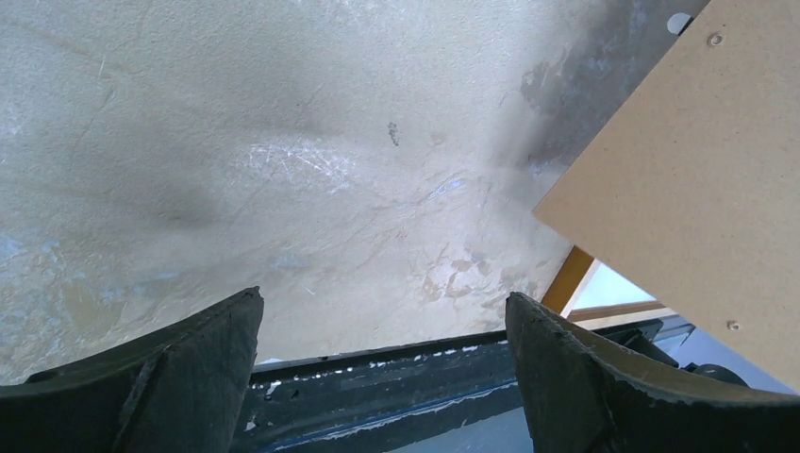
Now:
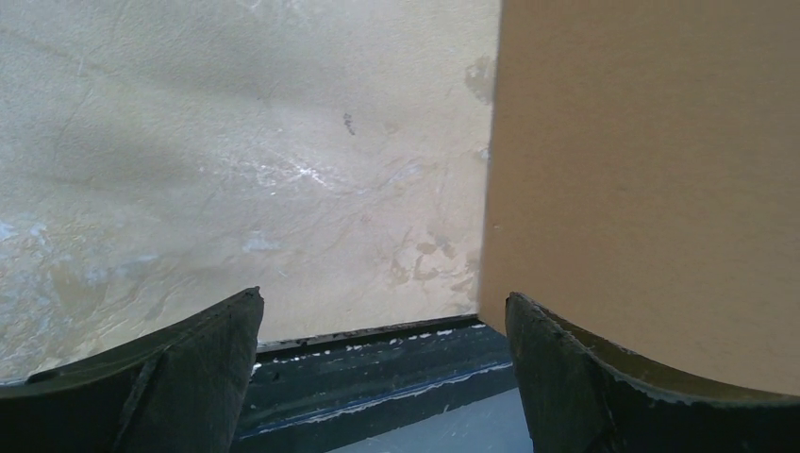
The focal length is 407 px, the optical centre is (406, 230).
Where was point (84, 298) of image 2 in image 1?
[98, 318]
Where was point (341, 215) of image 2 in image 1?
[377, 231]
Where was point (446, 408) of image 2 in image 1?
[464, 422]
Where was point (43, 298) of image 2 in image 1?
[54, 318]
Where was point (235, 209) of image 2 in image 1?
[265, 224]
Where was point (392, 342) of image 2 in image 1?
[417, 358]
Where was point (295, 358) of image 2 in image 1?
[317, 375]
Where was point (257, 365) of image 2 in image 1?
[276, 383]
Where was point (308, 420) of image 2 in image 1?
[326, 437]
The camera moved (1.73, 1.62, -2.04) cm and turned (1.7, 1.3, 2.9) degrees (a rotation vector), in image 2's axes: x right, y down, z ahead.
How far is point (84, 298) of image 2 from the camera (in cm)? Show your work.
In image 1: (98, 318)
Lens distortion: small
Corrected for the turn = (98, 318) rotated by (-1.7, -1.3, -2.9) degrees = (86, 349)
Parallax in y = 349 − 298 = 51 px
Pixels from centre = 349 − 230 = 119 px
Depth = (focal length × move down − pixels from centre × move ahead) ÷ parallax = (407 × 1.62 − 119 × (-2.04)) ÷ 51 = (659.34 − (-242.76)) ÷ 51 = 902.1 ÷ 51 = 17.7 cm
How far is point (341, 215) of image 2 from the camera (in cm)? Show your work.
In image 1: (377, 231)
Lens distortion: small
Corrected for the turn = (377, 231) rotated by (-1.7, -1.3, -2.9) degrees = (368, 245)
Parallax in y = 245 − 215 = 30 px
Pixels from centre = 245 − 230 = 15 px
Depth = (focal length × move down − pixels from centre × move ahead) ÷ parallax = (407 × 1.62 − 15 × (-2.04)) ÷ 30 = (659.34 − (-30.6)) ÷ 30 = 689.94 ÷ 30 = 23.0 cm
